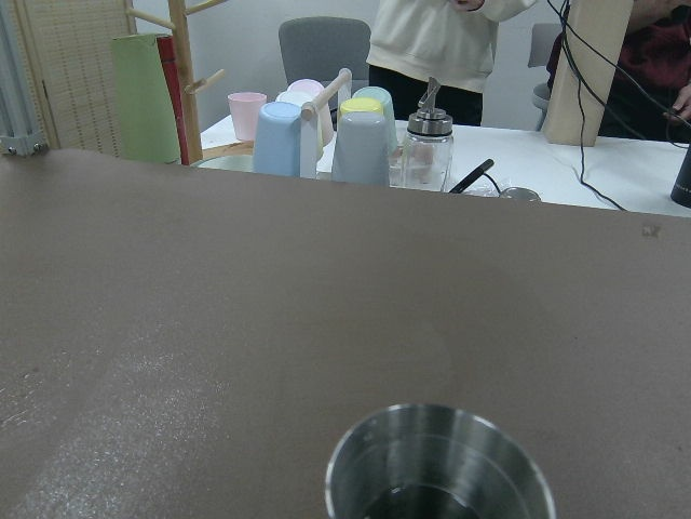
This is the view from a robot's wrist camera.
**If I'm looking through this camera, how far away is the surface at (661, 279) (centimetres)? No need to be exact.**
The camera is 41 centimetres from the surface at (661, 279).

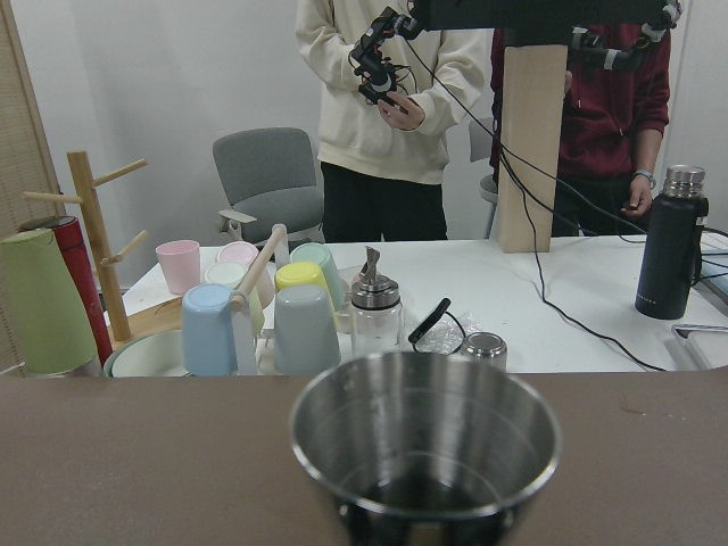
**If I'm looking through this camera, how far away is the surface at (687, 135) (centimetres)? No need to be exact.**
The camera is 224 centimetres from the surface at (687, 135).

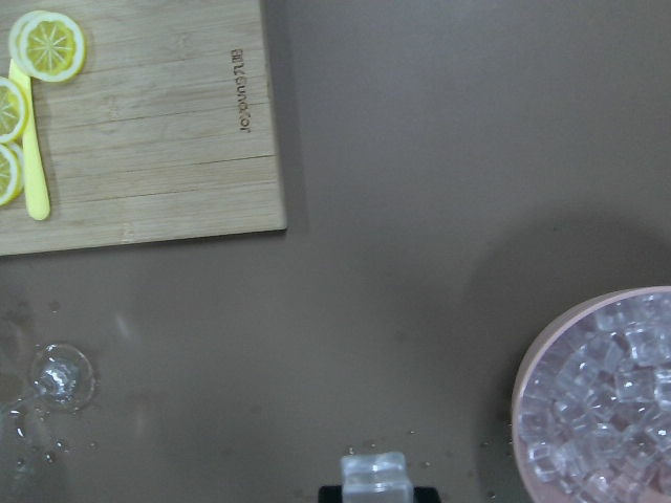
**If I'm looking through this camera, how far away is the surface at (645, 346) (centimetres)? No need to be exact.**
The camera is 34 centimetres from the surface at (645, 346).

